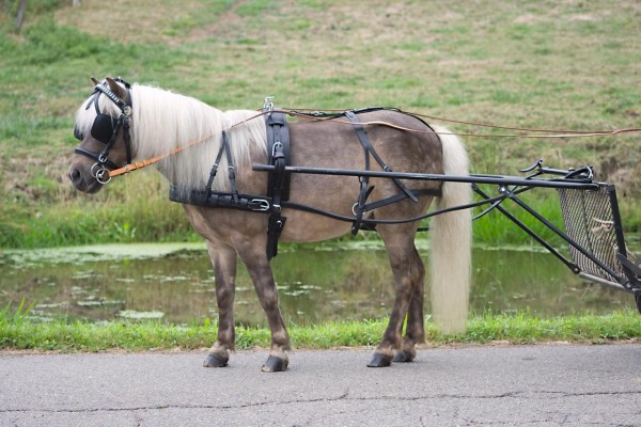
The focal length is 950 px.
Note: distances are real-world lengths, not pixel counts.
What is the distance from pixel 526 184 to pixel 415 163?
0.89m

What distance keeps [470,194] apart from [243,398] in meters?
2.38

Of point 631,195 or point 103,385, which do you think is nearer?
point 103,385

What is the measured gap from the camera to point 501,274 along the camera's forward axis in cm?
1130

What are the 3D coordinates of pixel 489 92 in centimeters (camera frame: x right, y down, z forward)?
(361, -259, 2031)

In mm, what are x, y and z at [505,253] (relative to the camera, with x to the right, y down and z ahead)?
(2469, 534, 12688)

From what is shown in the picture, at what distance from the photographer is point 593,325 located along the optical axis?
7027mm

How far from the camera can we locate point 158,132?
6.16m

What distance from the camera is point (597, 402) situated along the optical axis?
17.1 ft

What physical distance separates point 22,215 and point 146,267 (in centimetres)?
327

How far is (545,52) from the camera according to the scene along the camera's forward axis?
24109 millimetres

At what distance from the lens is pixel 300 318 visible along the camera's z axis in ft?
30.1

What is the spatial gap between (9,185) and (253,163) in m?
10.1

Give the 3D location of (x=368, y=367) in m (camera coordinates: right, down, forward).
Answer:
(0.31, 1.01, 6.21)

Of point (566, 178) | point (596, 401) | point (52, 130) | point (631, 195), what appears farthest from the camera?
point (52, 130)

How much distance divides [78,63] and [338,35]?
769 centimetres

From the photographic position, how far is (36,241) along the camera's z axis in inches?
541

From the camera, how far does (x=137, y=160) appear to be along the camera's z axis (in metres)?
6.30

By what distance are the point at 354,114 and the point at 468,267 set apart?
4.40 ft

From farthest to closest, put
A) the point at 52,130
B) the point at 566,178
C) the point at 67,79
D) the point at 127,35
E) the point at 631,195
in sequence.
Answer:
1. the point at 127,35
2. the point at 67,79
3. the point at 52,130
4. the point at 631,195
5. the point at 566,178

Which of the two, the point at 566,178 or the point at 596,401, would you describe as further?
the point at 566,178

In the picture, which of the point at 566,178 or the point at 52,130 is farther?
the point at 52,130

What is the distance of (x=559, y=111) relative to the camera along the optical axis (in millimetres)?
18391
